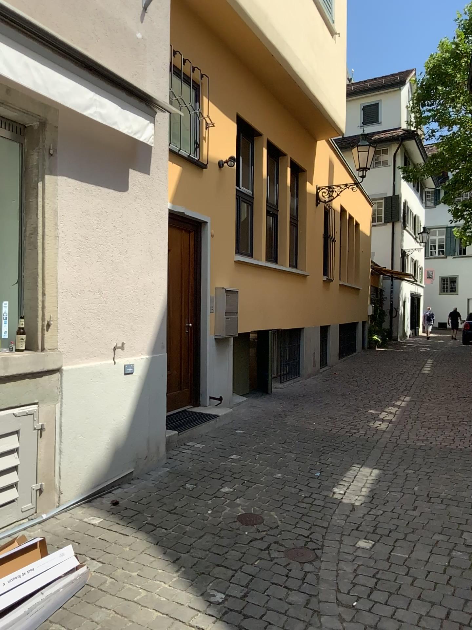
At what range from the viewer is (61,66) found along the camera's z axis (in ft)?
10.8

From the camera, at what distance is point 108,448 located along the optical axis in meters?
4.06

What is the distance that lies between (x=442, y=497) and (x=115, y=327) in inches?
113

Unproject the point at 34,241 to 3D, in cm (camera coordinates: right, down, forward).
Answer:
(-137, -49, 356)

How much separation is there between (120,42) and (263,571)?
12.7ft

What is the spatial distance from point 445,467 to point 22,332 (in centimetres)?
381

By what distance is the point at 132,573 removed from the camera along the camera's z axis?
2.85 m

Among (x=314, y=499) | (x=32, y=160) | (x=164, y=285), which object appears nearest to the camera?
(x=32, y=160)

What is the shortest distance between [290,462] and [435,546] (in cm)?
177

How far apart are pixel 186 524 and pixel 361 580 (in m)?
1.18

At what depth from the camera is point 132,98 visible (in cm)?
407

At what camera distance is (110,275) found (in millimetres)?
4051

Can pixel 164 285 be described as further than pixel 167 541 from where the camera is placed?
Yes

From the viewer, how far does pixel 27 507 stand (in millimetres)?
3377

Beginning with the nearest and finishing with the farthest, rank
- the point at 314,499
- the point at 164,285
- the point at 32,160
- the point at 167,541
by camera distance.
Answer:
the point at 167,541 < the point at 32,160 < the point at 314,499 < the point at 164,285

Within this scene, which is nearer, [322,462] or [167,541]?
[167,541]

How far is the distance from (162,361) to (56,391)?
1.21 m

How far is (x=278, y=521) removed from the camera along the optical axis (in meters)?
3.62

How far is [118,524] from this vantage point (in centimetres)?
341

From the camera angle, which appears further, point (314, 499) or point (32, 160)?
point (314, 499)

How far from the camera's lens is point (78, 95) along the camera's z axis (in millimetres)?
3434

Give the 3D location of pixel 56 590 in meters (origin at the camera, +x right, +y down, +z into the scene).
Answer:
(-0.84, 1.29, 2.44)

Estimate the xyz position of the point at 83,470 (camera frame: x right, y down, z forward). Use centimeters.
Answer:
(-112, 114, 382)
